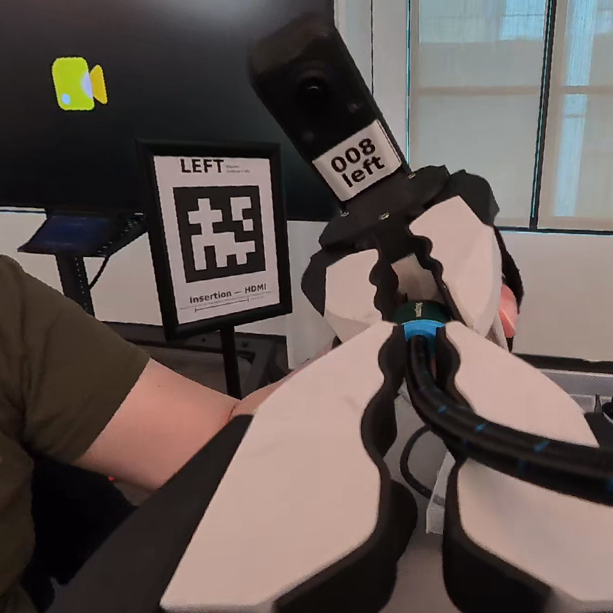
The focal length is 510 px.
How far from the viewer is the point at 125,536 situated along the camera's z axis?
7.7 centimetres

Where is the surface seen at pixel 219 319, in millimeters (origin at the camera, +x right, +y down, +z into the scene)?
(-142, 29, 969)

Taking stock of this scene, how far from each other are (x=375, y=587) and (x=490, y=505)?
2.0 cm

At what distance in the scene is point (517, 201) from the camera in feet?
8.823

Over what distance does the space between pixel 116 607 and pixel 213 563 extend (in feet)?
0.038

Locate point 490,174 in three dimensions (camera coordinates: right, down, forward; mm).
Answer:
(1013, -716, 2725)

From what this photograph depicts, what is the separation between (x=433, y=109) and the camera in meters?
2.786

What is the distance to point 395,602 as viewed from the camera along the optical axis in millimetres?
360

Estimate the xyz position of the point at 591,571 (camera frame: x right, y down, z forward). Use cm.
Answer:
(3.7, 3.5, 5.7)

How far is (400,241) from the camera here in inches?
9.58

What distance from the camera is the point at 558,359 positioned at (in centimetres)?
269.4

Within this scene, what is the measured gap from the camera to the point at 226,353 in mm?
1009

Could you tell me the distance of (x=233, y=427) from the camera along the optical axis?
0.324 feet

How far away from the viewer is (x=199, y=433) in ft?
1.575
